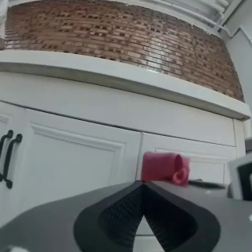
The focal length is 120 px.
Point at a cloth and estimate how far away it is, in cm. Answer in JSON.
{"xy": [165, 168], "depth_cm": 17.3}
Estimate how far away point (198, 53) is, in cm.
119.9
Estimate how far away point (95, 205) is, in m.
0.062
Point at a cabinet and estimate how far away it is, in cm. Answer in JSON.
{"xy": [80, 153], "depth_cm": 22.4}
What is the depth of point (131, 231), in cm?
8.3
